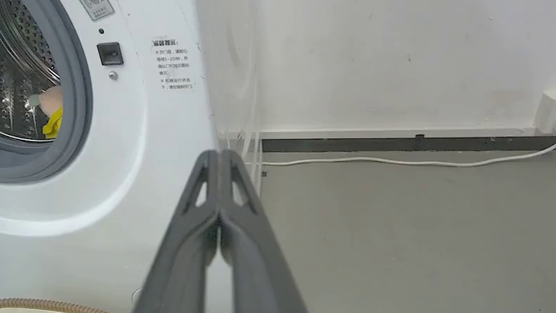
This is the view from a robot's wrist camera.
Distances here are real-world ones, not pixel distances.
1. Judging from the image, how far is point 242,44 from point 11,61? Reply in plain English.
Best guess: 43.0 centimetres.
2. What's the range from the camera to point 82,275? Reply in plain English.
It's roughly 48.6 centimetres from the lens.
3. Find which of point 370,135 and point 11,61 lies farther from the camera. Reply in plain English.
point 370,135
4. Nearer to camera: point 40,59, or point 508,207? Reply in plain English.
Looks like point 40,59.
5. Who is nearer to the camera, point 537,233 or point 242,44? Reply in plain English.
Point 242,44 is the nearer one.
